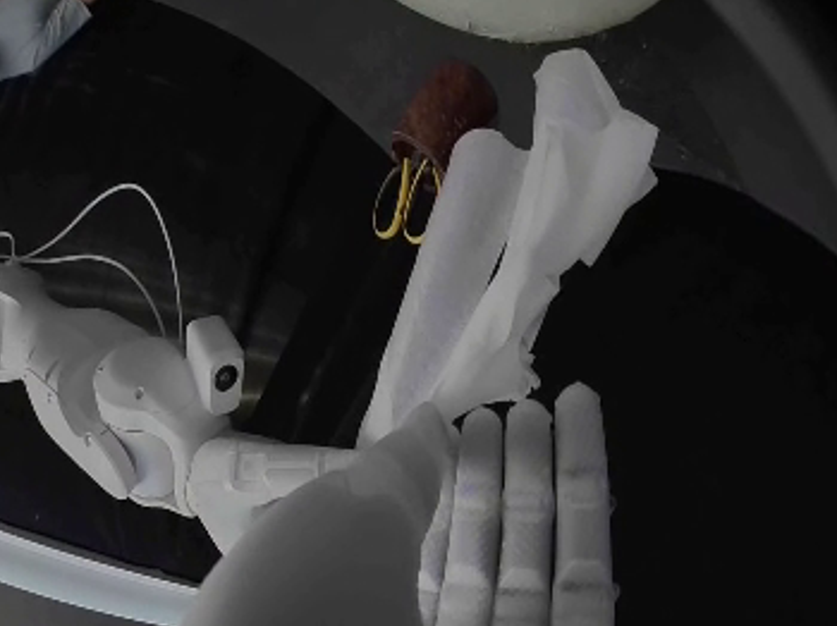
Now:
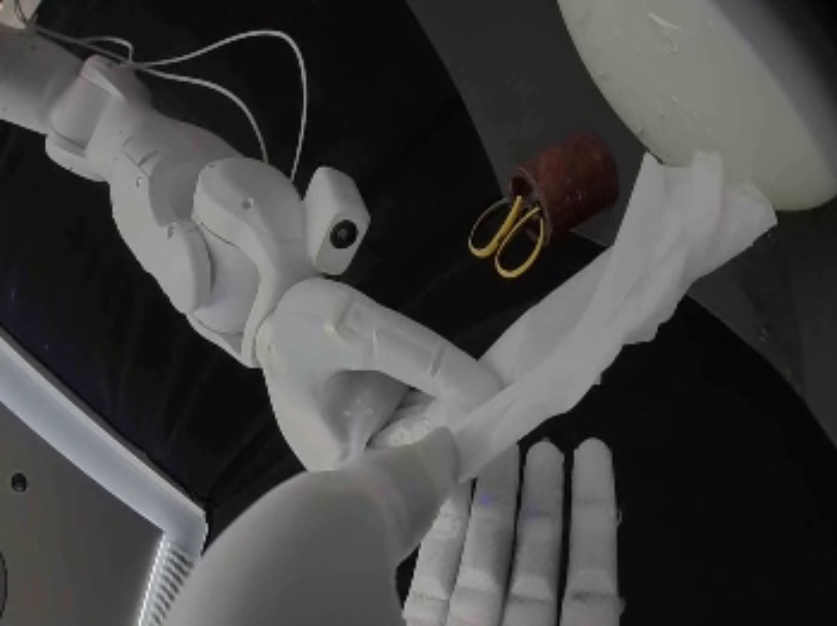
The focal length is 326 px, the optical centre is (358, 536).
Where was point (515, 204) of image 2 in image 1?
[404, 169]
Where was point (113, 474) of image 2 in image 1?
[135, 602]
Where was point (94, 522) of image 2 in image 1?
out of view
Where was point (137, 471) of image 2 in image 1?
[156, 590]
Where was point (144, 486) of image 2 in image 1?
[167, 599]
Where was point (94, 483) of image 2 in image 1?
[120, 620]
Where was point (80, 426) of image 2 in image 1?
[91, 574]
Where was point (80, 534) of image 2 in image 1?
out of view
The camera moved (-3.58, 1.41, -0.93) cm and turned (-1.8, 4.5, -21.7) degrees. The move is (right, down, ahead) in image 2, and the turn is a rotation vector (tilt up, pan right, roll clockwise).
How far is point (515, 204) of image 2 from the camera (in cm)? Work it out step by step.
Match in image 1: (404, 169)
Lens distortion: too large to triangulate
Depth by eye ≈ 27.8 cm
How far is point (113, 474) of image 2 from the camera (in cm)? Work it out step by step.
Match in image 1: (135, 602)
Lens distortion: too large to triangulate
Depth by eye ≈ 120.3 cm
